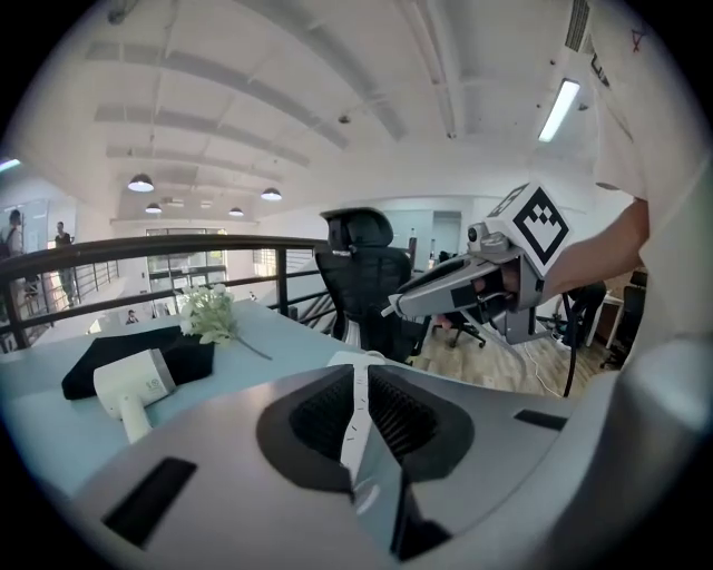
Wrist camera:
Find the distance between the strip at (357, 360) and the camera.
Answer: 0.28 m
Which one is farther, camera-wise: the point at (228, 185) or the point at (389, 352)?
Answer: the point at (228, 185)
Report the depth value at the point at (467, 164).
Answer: 2.61 m
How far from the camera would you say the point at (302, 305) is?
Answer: 2.76 m
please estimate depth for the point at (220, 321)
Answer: 0.32 m
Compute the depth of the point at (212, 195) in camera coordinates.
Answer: 4.34 m
